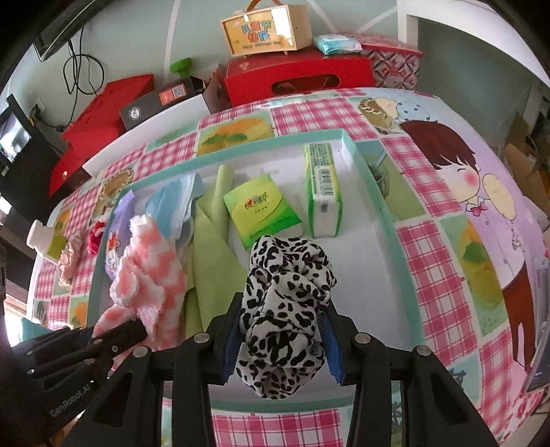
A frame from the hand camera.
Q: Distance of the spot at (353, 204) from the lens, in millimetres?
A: 177
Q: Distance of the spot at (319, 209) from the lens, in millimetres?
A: 135
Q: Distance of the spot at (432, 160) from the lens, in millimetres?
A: 186
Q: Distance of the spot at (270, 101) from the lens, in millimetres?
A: 297
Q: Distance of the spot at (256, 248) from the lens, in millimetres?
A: 122
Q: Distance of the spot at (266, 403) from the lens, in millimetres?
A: 110
